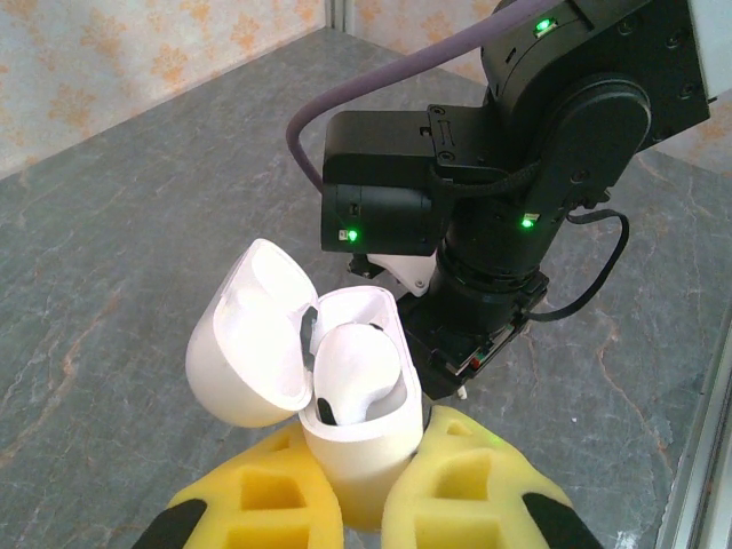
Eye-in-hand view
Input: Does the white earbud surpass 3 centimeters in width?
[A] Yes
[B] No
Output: B
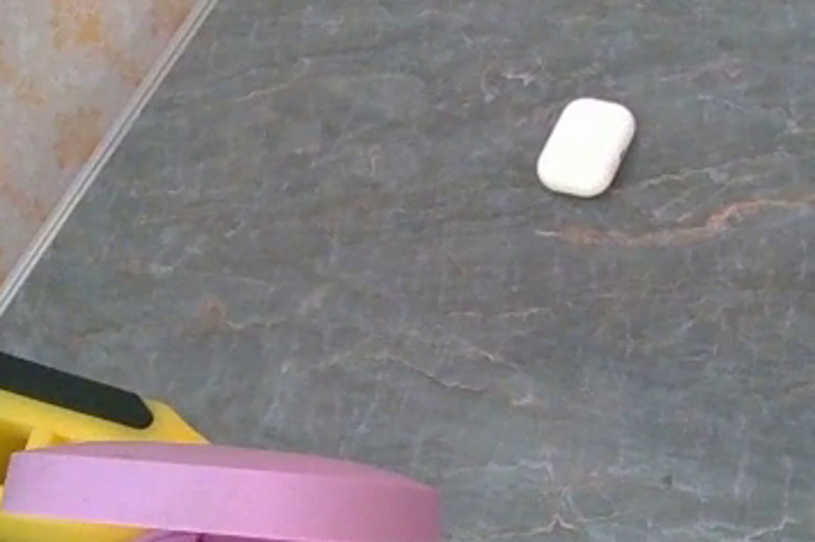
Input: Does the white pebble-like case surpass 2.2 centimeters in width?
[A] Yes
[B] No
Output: A
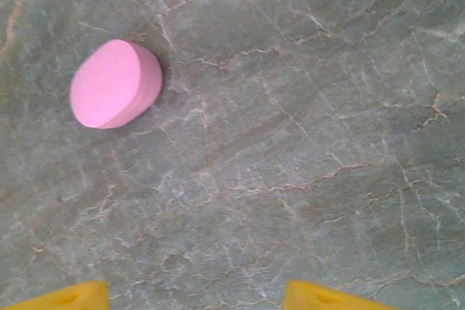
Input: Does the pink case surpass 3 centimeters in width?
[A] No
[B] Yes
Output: B
